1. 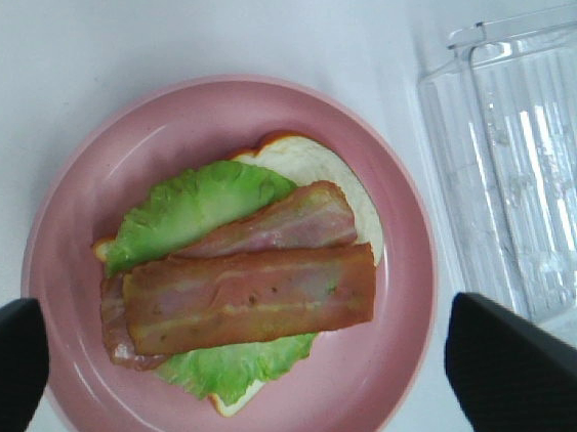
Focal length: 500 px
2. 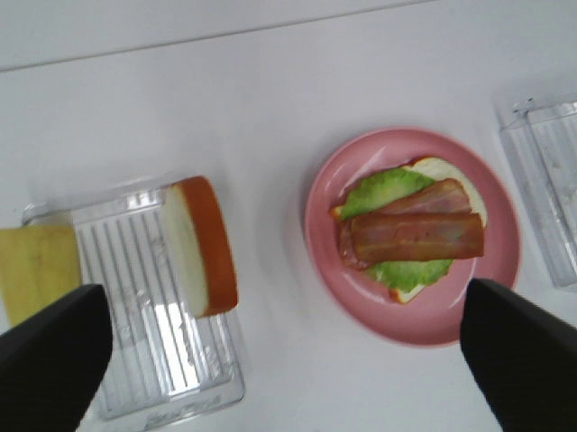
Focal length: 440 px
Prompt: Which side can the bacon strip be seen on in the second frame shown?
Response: Right.

